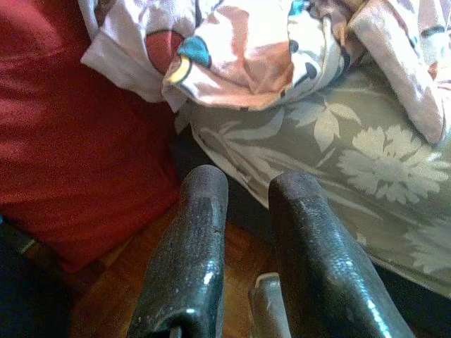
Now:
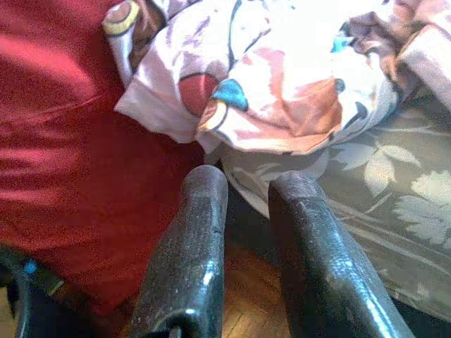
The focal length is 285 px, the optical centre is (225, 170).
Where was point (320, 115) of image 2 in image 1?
[277, 75]
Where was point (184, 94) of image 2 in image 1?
[150, 50]
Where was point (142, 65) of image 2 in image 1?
[109, 18]
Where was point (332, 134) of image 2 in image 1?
[284, 91]
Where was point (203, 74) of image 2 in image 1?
[170, 31]
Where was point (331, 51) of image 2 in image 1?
[289, 14]
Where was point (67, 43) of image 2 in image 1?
out of view
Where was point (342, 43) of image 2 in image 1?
[300, 7]
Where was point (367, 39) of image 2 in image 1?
[324, 4]
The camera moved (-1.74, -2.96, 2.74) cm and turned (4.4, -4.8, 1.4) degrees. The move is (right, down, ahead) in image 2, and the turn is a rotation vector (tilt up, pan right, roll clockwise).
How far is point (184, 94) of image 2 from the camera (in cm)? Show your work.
Match in image 1: (150, 50)
Lens distortion: small
Corrected for the turn = (150, 50) rotated by (-4.4, 4.8, -1.4) degrees = (174, 78)
Parallax in y = 78 - 94 = -16 px
Pixels from centre = 78 - 170 = -92 px
Depth = (focal length * move down - pixels from centre * move ahead) / parallax = (285 * (-2.96) - (-92) * 2.74) / (-16) = (-843.6 - (-252.08)) / (-16) = -591.52 / (-16) = 37.0 cm
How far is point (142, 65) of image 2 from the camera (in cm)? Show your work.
Match in image 1: (109, 18)
Lens distortion: small
Corrected for the turn = (109, 18) rotated by (-4.4, 4.8, -1.4) degrees = (136, 51)
Parallax in y = 51 - 65 = -14 px
Pixels from centre = 51 - 170 = -119 px
Depth = (focal length * move down - pixels from centre * move ahead) / parallax = (285 * (-2.96) - (-119) * 2.74) / (-14) = (-843.6 - (-326.06)) / (-14) = -517.54 / (-14) = 37.0 cm
